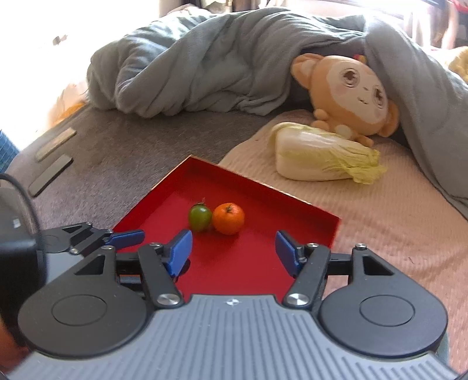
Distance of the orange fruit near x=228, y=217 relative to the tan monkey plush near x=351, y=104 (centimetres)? 27.9 cm.
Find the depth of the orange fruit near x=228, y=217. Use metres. 0.259 m.
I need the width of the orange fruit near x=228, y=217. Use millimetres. 40 mm.
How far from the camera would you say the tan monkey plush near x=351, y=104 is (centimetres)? 31.9 cm.
